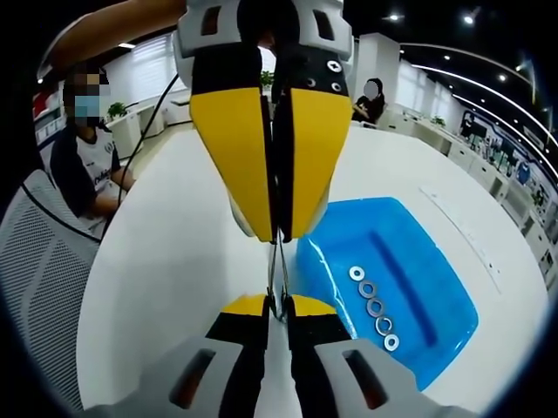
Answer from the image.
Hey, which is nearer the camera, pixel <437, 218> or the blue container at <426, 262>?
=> The blue container at <426, 262> is in front.
